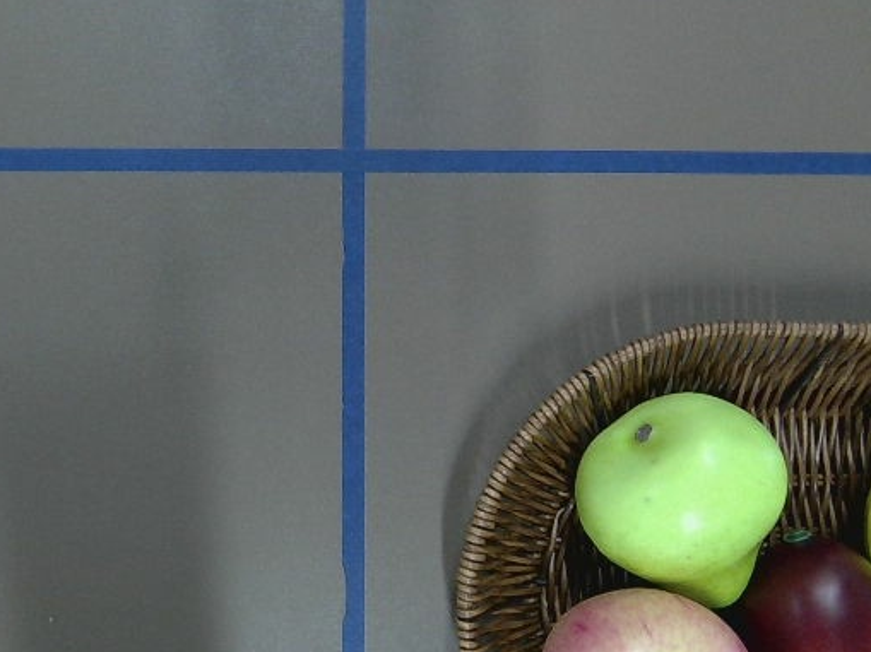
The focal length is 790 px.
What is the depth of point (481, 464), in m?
0.36
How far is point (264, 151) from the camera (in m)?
0.35
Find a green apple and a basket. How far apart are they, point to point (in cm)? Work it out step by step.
Green apple: pixel (685, 478), depth ≈ 28.8 cm
Basket: pixel (810, 379), depth ≈ 33.7 cm
Difference across the image ≈ 8.4 cm
Depth difference = 33.7 - 28.8 = 4.9 cm
Distance = √(difference across the image² + depth difference²) = √(8.4² + 4.9²) = 9.7 cm
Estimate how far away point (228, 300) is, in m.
0.35
